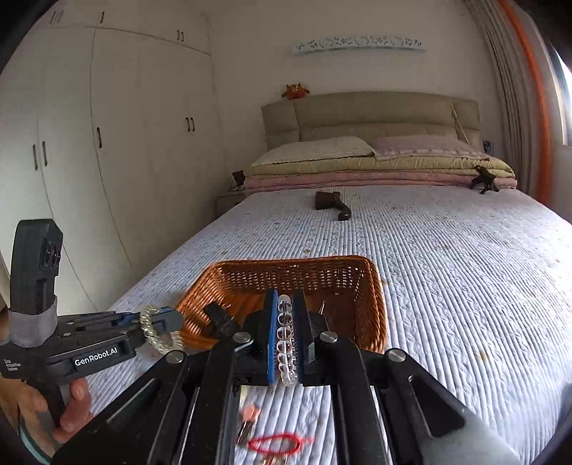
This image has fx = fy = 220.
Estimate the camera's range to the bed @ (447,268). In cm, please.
35.4 cm
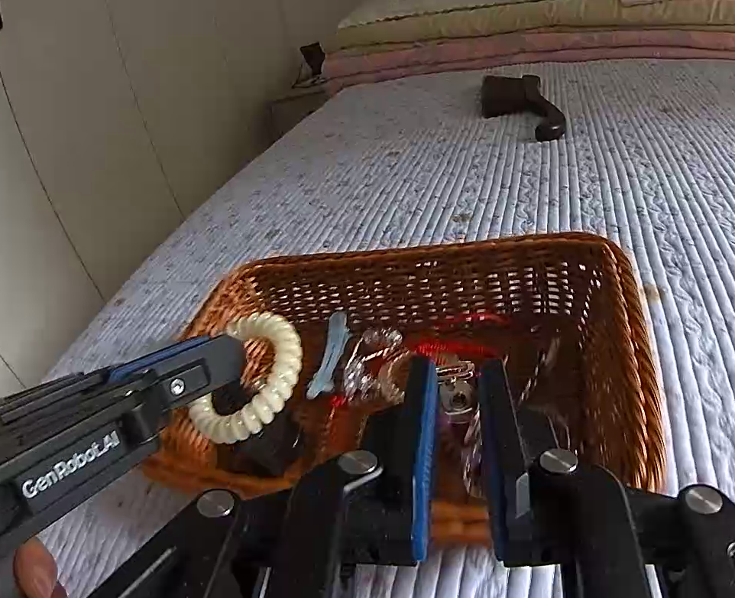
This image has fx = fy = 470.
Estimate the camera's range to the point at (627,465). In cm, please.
15.8 cm
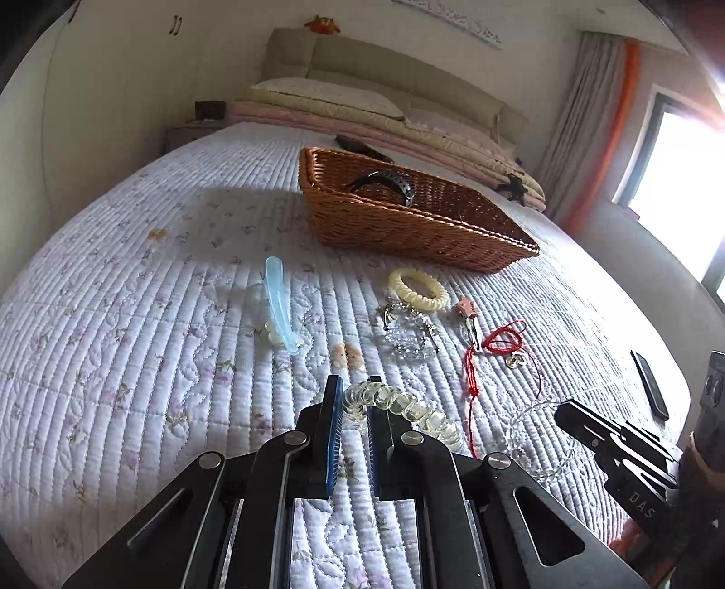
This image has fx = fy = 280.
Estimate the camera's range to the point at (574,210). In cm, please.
155.8 cm
